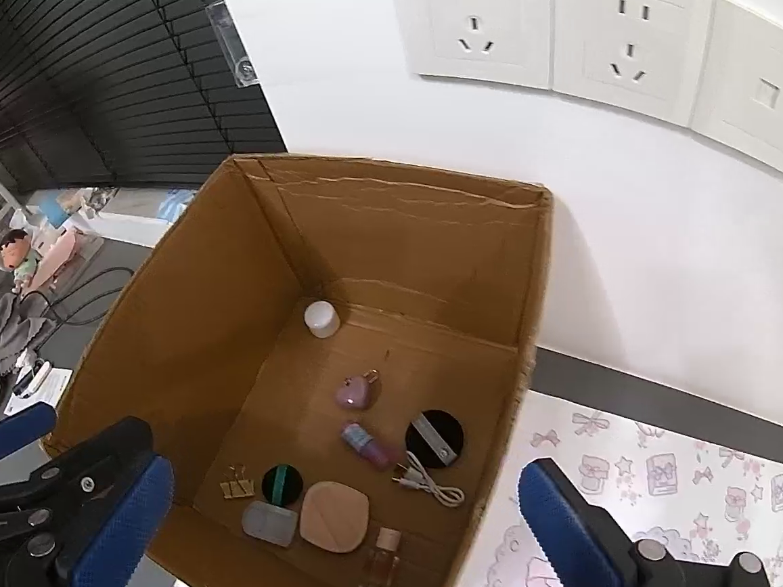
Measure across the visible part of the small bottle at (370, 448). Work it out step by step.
Actual size ≈ 5.8 cm
Edge pixels: (344, 426), (390, 466)
Apparent size = √((390 - 344)² + (466 - 426)²) = 61 px
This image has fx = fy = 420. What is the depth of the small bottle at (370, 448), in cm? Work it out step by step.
Depth = focal length · actual size / apparent size = 420 · 5.8 / 61 = 39.9 cm
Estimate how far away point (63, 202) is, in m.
0.679
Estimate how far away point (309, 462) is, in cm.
40.6
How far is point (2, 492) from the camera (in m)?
0.096
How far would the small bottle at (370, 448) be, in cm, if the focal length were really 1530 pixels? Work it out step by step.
Depth = focal length · actual size / apparent size = 1530 · 5.8 / 61 = 145.5 cm
